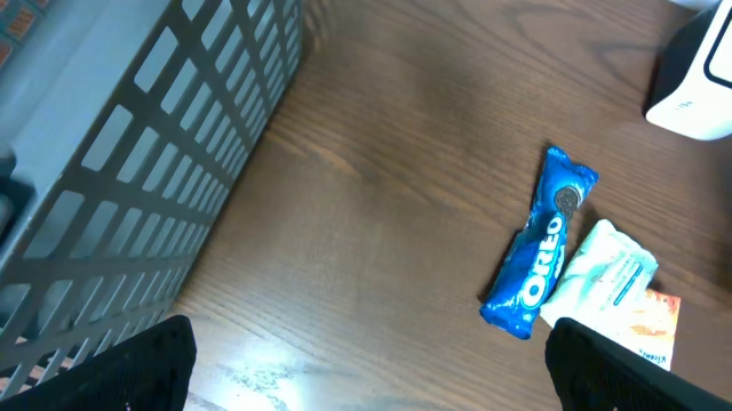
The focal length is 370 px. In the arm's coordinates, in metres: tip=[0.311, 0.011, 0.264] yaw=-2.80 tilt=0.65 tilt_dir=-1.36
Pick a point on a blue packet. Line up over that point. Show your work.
Blue packet: pixel (530, 272)
Going straight down, the gripper lands at: (338, 292)
Error right in the picture: about 0.175 m
Error up in the picture: about 0.021 m
Picture right, in the arm's axes = (cos(yaw), sin(yaw)) = (cos(-2.80), sin(-2.80)) = (-0.942, -0.335)
Picture up, in the arm's axes = (-sin(yaw), cos(yaw)) = (0.335, -0.942)
Move = error right * picture right + error up * picture up = 0.175 * (-0.942, -0.335) + 0.021 * (0.335, -0.942) = (-0.158, -0.078) m
Target = tip + move = (0.311, 0.011) + (-0.158, -0.078) = (0.153, -0.067) m
Distance to move = sqrt((-0.158)^2 + (-0.078)^2) = 0.176 m
Lined up to begin with (within 0.02 m)? 0.176 >= 0.02, so no
